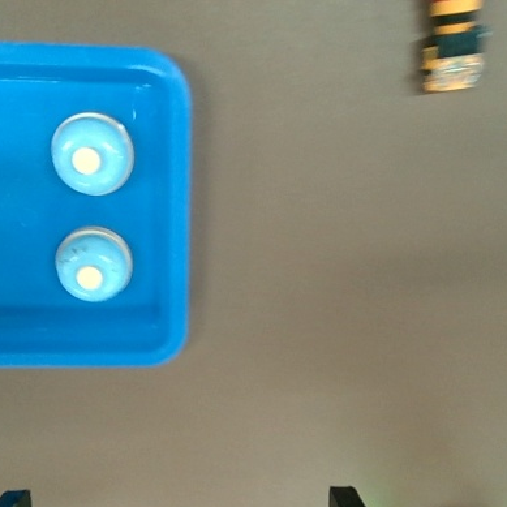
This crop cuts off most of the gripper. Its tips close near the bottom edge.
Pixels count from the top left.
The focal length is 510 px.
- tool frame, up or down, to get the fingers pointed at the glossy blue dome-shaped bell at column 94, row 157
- Up.
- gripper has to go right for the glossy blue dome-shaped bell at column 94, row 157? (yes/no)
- No.
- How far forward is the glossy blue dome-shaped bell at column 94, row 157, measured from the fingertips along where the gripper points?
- Approximately 0.229m.
